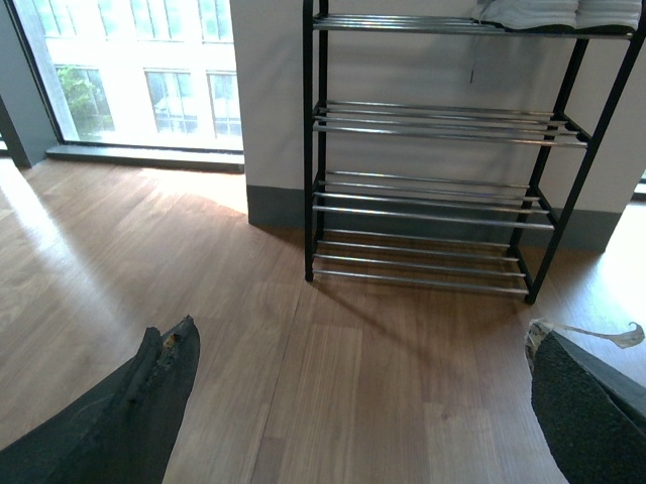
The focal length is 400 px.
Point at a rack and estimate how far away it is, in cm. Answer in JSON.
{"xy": [471, 262], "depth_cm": 97.5}
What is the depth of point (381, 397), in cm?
66.3
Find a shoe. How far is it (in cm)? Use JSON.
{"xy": [512, 15], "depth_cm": 57.8}
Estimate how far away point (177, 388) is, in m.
0.086
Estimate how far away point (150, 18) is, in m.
1.299
